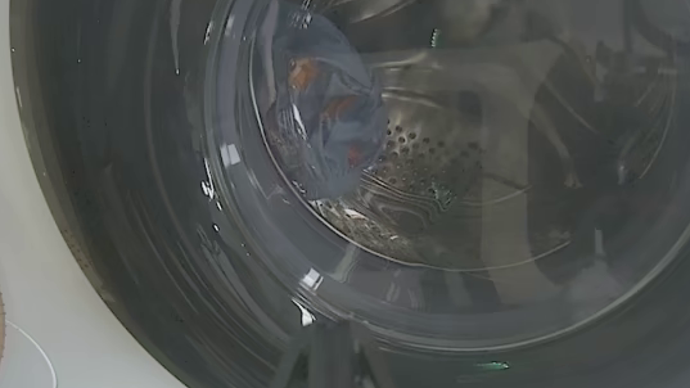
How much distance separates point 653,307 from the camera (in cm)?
34.1

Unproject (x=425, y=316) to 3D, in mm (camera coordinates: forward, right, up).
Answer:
(403, 53, -81)

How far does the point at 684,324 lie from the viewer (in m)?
0.334

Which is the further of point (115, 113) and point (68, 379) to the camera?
point (68, 379)

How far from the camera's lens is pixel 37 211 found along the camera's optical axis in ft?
1.348

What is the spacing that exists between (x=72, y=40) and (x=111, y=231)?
10.4cm

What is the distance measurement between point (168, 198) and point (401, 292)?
0.163 meters

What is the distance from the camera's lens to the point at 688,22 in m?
0.303

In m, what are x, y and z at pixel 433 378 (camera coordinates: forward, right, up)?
(0.386, 0.056, -0.116)

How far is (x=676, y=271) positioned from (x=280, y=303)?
0.758ft

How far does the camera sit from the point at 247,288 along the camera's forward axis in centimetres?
38.5

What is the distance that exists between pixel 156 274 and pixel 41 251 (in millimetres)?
118

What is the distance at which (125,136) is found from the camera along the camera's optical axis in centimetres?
33.3

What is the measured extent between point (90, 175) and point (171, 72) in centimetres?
7.2

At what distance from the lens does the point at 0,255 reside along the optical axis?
43.4 cm

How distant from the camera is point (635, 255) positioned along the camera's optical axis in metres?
0.345

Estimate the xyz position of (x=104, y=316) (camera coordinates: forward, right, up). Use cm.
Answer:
(44.5, -17.2, -8.9)

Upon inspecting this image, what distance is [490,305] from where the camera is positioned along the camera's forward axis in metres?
0.392

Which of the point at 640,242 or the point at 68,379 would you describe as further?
the point at 68,379

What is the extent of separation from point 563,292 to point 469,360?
0.231 ft
